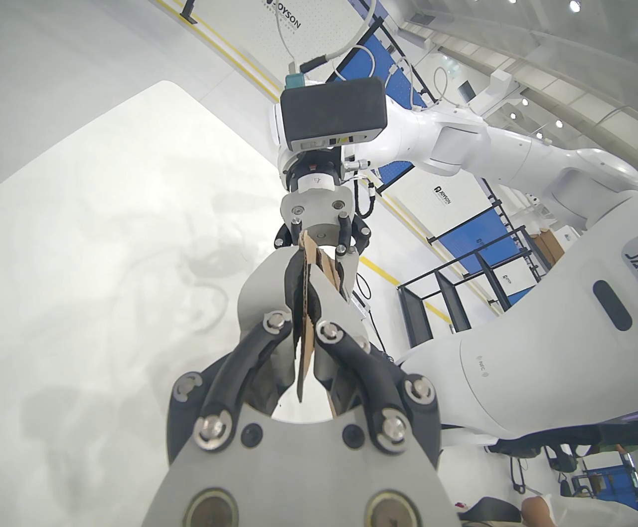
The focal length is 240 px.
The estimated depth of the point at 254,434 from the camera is 2.4 in.
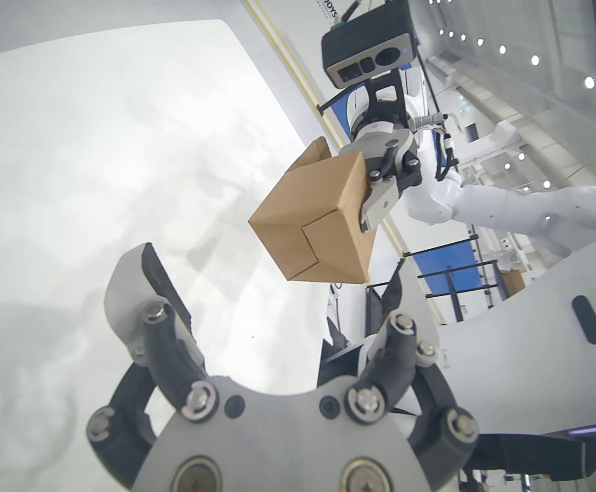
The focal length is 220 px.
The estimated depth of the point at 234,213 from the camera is 14.2 in.
